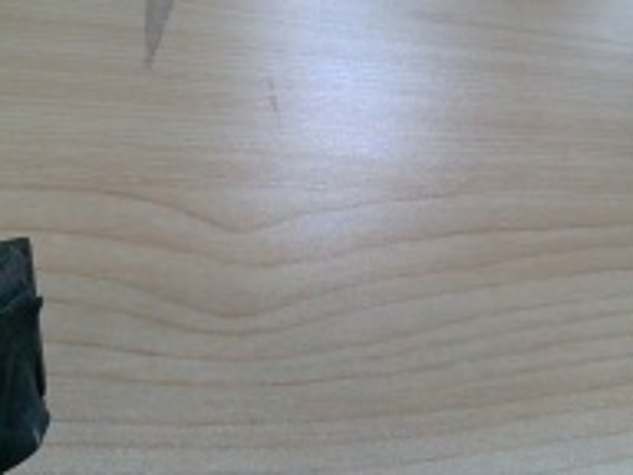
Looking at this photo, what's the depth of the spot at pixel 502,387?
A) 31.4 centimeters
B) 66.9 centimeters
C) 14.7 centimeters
C
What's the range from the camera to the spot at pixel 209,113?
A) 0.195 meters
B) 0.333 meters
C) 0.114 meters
A
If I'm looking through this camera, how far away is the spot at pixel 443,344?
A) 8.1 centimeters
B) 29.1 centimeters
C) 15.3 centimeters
C
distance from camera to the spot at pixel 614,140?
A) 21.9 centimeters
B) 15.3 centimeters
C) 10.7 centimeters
A
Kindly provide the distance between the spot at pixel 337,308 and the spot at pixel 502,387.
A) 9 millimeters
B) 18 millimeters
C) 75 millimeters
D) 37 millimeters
D
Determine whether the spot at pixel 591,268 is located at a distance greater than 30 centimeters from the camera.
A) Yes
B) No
B
